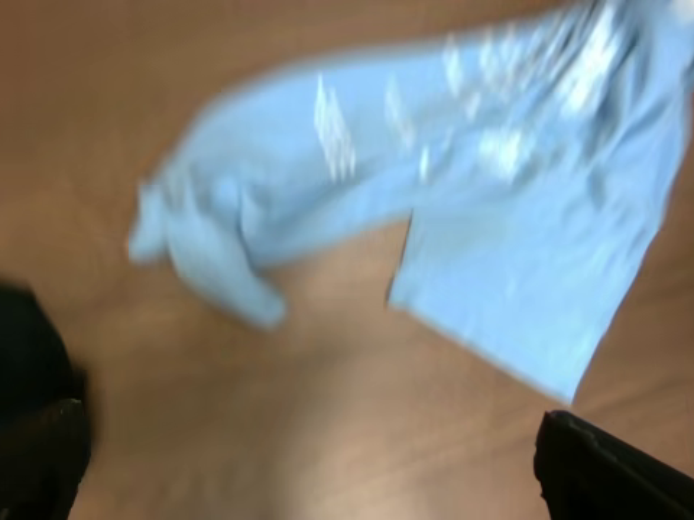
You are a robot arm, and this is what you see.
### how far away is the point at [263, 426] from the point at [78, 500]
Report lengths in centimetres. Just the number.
18.1

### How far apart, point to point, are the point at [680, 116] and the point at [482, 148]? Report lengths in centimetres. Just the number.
19.8

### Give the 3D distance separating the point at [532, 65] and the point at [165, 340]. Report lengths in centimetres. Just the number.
43.3

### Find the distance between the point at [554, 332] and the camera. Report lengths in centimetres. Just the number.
45.5

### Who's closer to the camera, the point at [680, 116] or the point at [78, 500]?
point at [78, 500]

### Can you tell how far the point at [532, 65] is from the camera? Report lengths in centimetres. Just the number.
46.1

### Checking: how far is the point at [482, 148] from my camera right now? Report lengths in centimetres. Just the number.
45.4

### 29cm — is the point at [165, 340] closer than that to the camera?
No

